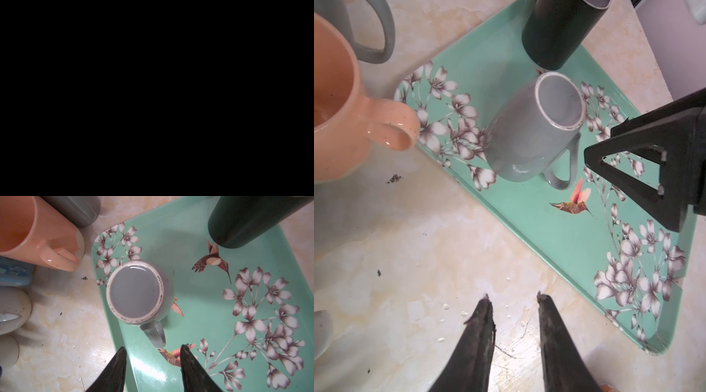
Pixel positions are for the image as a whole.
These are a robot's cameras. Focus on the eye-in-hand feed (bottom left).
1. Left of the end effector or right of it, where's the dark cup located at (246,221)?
right
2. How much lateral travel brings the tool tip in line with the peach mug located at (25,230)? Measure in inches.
8.3 inches to the left
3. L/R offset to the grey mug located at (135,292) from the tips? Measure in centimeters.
1.4 centimeters to the left
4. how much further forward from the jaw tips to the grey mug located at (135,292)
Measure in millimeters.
26 millimeters
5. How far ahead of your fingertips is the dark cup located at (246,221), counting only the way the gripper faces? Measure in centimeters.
8.9 centimeters
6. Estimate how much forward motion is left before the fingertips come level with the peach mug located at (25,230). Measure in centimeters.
14.8 centimeters
